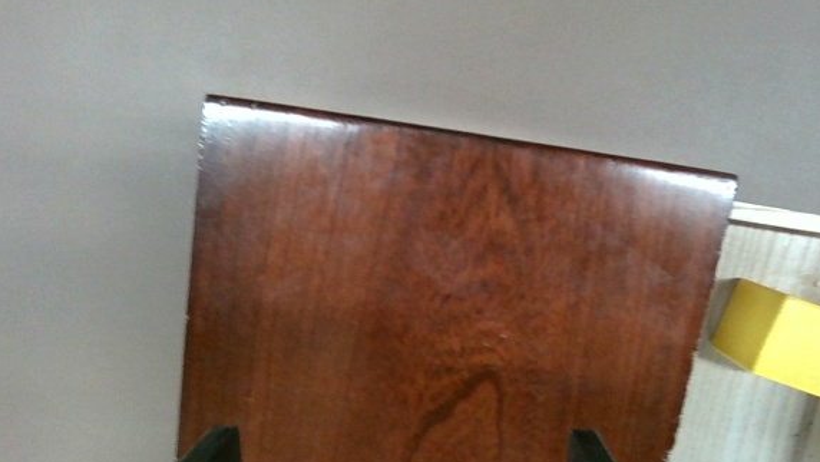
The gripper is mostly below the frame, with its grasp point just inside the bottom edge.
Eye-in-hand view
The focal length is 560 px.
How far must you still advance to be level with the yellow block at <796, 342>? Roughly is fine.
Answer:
roughly 15 cm
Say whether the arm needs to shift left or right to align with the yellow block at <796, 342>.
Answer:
right
